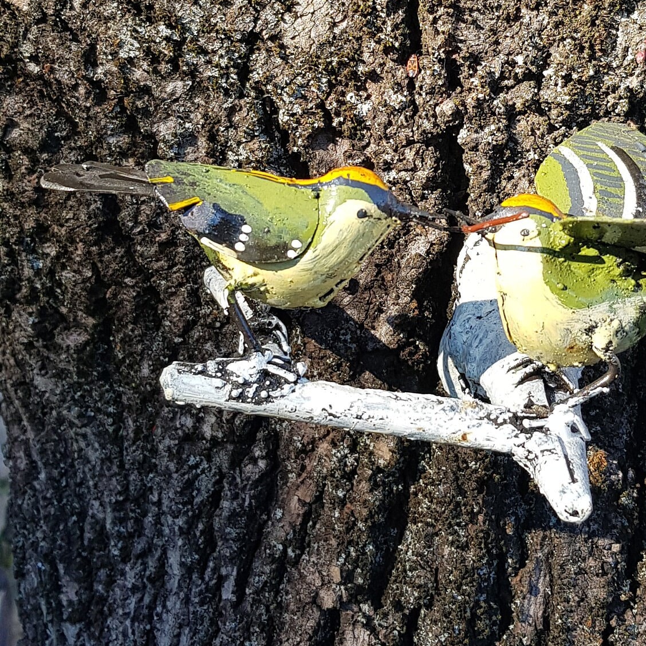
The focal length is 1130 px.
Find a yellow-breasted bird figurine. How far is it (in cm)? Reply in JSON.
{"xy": [262, 223], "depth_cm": 34.4}
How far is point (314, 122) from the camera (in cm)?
42.9
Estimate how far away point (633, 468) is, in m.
0.42
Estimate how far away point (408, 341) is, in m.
0.44
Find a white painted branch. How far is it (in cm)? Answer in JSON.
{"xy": [401, 418], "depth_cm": 36.9}
